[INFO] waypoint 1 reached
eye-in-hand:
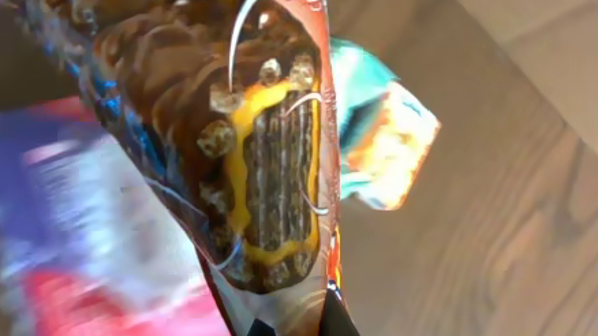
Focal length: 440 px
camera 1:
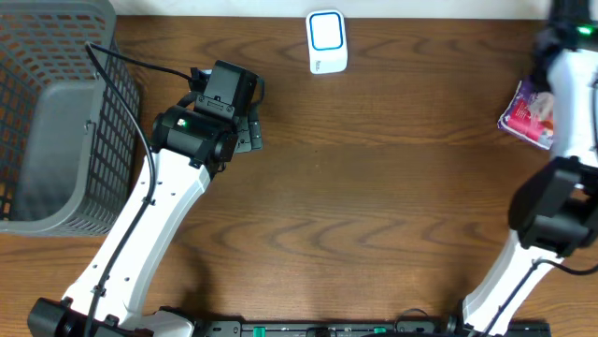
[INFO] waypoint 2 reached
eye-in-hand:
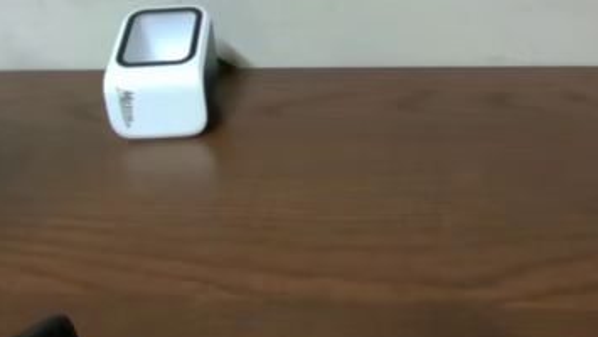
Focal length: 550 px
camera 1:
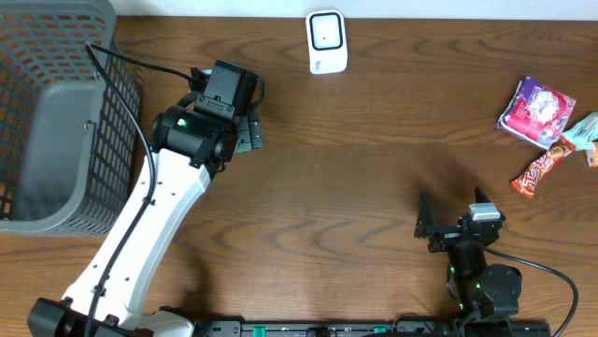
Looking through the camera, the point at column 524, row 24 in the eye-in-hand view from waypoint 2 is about 21.7 inches away.
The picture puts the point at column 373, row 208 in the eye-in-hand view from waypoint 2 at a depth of 15.6 inches.
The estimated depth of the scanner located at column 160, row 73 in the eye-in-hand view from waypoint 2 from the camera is 18.8 inches.
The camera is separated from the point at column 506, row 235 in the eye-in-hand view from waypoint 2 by 14.1 inches.
